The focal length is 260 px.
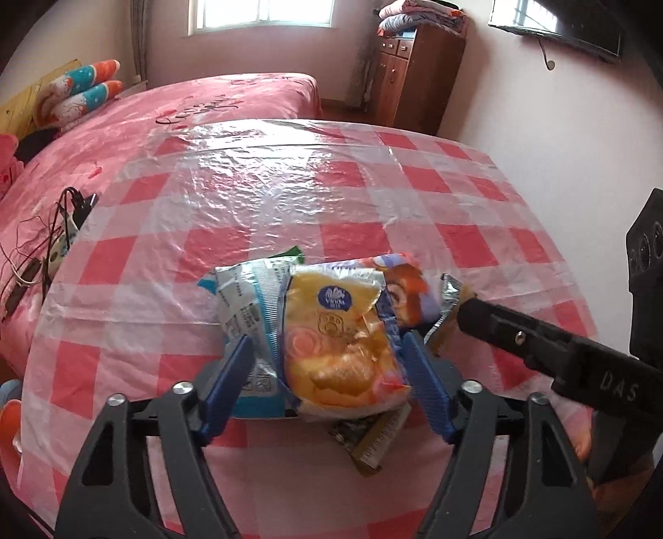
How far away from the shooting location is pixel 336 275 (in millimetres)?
128

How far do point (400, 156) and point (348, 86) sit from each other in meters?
2.325

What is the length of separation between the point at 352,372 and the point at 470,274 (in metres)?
0.156

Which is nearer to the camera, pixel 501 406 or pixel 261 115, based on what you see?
pixel 501 406

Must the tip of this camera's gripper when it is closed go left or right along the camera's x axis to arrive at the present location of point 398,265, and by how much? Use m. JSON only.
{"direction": "right", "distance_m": 0.043}

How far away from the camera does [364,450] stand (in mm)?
103

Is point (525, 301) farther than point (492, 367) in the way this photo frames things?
Yes

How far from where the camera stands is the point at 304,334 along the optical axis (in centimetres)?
10.8

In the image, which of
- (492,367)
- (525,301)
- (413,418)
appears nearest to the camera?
(413,418)

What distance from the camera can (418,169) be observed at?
0.301 meters

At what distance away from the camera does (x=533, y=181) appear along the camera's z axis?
25.30 inches

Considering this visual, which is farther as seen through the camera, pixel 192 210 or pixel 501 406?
pixel 192 210

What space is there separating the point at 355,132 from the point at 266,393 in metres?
0.372

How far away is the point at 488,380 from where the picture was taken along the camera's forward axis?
5.53 inches

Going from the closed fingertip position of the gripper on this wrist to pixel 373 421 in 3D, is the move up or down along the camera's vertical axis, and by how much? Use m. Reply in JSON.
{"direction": "down", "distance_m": 0.042}

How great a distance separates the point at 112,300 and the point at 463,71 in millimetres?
1673

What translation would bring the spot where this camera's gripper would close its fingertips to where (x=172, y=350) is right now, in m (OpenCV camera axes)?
(-0.098, 0.015, 0.003)

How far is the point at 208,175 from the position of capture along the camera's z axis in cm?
24.9

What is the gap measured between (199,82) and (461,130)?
153.2cm

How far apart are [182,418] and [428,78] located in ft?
5.411

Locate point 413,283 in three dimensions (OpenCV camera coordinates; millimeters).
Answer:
(52, 8, 148)

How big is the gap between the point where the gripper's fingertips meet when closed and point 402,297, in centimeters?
4.8

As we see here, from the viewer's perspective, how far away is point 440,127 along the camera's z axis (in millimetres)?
1299

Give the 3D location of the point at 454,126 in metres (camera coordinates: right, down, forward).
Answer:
(0.716, -0.815, 1.140)

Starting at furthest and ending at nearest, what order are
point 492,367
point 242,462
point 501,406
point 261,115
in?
point 261,115, point 492,367, point 242,462, point 501,406

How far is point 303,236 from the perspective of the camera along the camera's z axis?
204mm

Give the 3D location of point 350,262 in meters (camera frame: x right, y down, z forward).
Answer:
(0.013, -0.005, 0.143)
